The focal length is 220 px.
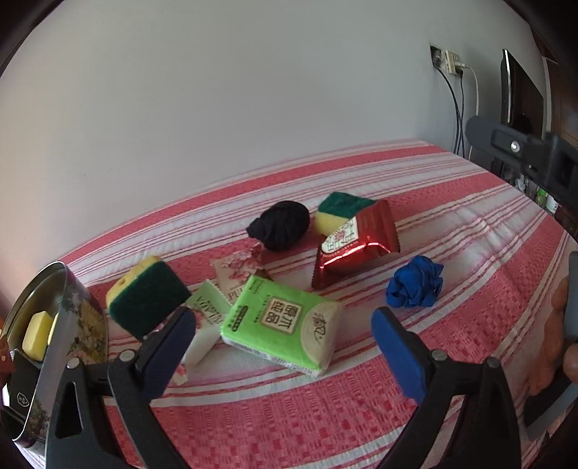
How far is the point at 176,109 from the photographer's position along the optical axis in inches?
11.48

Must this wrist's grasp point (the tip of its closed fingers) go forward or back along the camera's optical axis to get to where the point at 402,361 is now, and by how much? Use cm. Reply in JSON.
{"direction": "back", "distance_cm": 6.0}

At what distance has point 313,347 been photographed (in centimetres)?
11.1

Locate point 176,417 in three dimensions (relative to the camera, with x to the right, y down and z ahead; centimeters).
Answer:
(-7.3, 11.7, 10.3)

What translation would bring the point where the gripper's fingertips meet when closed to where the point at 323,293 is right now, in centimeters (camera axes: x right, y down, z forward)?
(3.1, 0.1, 3.4)

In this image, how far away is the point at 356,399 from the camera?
3.94 inches

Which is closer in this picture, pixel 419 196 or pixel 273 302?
pixel 273 302

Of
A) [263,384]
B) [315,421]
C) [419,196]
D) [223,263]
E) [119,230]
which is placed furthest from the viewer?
[119,230]

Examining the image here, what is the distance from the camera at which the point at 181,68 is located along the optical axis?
0.810 ft

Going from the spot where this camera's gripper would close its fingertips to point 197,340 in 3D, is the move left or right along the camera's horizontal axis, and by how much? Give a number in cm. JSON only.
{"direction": "left", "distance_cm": 5.9}

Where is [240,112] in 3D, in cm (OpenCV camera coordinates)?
(-7.4, -23.4, 33.0)

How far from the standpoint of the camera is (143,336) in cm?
14.1

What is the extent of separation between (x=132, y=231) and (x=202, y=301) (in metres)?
0.275

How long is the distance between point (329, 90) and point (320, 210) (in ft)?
1.000

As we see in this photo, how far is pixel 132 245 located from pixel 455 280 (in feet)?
1.317

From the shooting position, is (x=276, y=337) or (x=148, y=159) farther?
(x=148, y=159)

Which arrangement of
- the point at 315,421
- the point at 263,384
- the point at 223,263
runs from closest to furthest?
the point at 315,421 → the point at 263,384 → the point at 223,263

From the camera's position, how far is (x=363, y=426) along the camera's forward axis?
0.282 ft

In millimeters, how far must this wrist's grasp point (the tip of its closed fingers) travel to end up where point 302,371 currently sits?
44

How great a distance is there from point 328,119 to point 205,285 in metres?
0.383

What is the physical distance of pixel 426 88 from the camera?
1.198 feet

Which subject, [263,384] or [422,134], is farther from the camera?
[422,134]

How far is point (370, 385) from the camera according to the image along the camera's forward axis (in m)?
0.106

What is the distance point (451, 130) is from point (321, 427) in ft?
2.468

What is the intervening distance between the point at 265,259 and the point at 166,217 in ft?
0.729

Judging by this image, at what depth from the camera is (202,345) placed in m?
0.136

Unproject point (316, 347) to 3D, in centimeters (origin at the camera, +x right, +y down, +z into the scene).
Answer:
(1.8, 5.5, 11.1)
